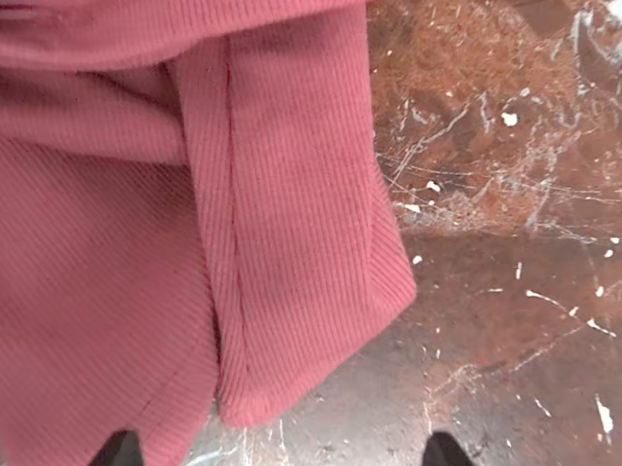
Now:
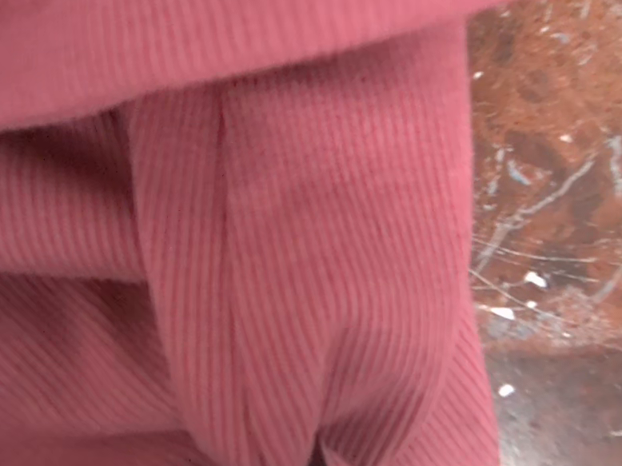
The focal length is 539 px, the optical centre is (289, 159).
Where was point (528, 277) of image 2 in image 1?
[429, 185]
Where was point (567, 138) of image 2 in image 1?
[450, 94]
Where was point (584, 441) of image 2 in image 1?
[471, 295]
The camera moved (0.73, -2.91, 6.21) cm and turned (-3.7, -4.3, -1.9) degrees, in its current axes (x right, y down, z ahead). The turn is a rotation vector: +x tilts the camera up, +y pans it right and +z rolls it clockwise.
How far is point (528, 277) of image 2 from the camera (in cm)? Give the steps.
Match in image 1: (429, 185)
Lens distortion: small, but non-square pixels can throw off triangulation
Depth: about 13.2 cm
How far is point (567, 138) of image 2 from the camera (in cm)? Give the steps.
Match in image 1: (450, 94)
Lens distortion: small
Corrected for the turn = (450, 94) rotated by (3.7, 4.3, 1.9) degrees = (500, 62)
Shift in y = 62 - 138 = -76 px
Pixels from centre = 62 - 159 = -97 px
Depth = (focal length * move down - pixels from centre * move ahead) / shift = (539 * (-2.91) - (-97) * 6.21) / (-76) = (-1568.49 - (-602.37)) / (-76) = -966.12 / (-76) = 12.7 cm
